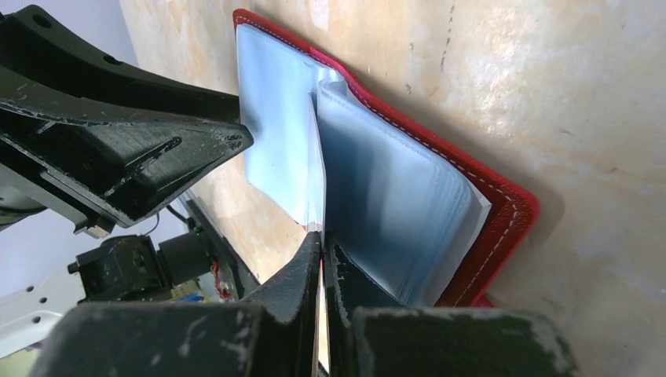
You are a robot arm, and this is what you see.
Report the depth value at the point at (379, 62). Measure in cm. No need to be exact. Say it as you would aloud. eleven centimetres
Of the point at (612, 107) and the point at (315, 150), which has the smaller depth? the point at (612, 107)
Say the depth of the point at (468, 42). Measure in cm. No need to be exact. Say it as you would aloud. eight centimetres
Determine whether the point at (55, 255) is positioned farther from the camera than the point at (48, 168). yes
